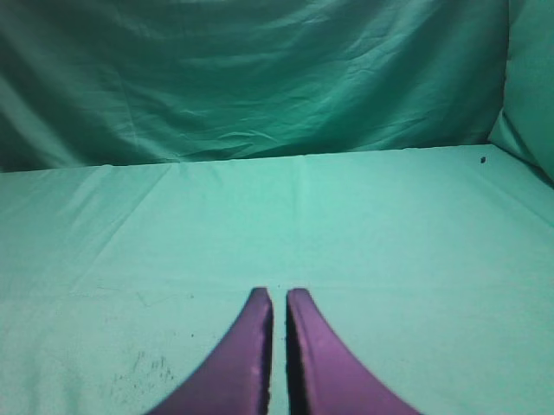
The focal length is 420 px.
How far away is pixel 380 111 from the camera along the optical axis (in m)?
0.716

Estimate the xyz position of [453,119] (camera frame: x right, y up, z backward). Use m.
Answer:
(0.289, 0.122, -0.710)

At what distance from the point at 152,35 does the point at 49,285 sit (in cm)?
43.2

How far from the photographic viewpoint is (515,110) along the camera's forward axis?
2.083 ft

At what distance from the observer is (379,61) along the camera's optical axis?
0.675m

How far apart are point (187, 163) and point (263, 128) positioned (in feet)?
0.486

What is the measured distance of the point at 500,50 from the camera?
65.3cm

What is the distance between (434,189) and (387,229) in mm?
122

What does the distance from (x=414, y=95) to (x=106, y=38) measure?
51.7cm

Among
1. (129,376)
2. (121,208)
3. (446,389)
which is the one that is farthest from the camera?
(121,208)

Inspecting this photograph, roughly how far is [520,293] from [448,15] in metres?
0.442

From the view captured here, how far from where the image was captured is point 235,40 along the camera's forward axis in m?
0.687

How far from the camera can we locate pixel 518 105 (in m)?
0.625

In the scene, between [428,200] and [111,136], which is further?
[111,136]

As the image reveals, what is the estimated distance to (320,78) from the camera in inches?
27.57

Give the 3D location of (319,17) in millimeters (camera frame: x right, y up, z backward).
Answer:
(63, 268, -652)

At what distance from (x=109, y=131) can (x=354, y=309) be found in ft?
1.968

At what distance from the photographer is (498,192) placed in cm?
54.3

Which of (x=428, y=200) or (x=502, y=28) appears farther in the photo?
(x=502, y=28)

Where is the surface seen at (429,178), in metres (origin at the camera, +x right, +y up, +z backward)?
(0.211, 0.020, -0.597)

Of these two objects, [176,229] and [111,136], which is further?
[111,136]

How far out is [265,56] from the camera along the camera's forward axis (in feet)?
2.279

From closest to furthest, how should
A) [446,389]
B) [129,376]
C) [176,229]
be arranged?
[446,389]
[129,376]
[176,229]
